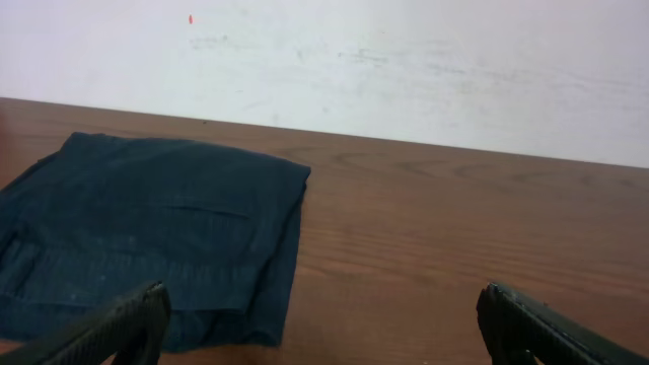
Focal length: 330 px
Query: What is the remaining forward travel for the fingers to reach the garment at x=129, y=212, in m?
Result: 0.180 meters
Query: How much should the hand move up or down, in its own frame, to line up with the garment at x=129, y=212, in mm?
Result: down: 80 millimeters
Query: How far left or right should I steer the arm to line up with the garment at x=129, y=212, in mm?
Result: left: 177 millimeters
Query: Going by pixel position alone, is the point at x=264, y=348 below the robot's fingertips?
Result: yes
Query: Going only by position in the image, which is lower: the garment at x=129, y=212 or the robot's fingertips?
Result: the robot's fingertips
